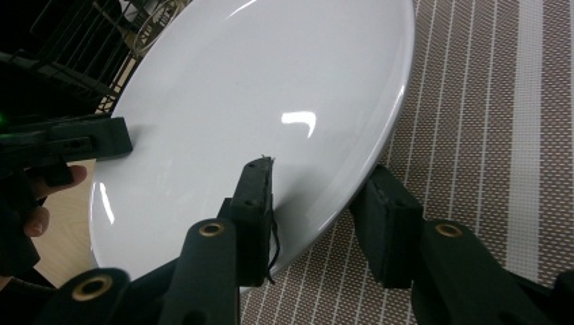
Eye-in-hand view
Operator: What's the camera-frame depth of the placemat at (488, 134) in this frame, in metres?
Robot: 0.158
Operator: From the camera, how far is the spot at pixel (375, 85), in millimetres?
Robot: 92
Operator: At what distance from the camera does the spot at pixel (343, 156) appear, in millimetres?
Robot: 92
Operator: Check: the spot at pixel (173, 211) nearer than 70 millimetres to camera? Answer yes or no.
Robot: no
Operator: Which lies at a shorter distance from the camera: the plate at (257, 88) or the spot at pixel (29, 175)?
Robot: plate at (257, 88)
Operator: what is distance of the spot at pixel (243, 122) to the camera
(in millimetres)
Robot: 160
